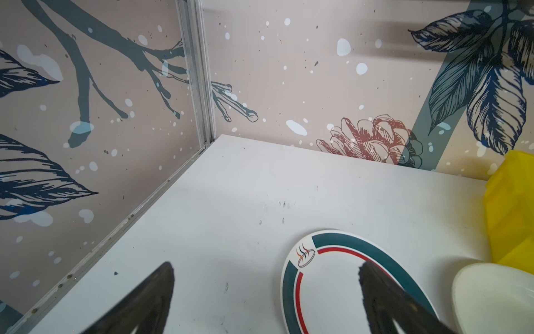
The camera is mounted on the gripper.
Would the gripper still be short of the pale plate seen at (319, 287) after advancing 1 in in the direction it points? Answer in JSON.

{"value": true}

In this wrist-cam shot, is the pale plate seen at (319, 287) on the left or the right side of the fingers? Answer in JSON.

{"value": "right"}

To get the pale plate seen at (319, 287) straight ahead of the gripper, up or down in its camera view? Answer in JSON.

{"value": "down"}

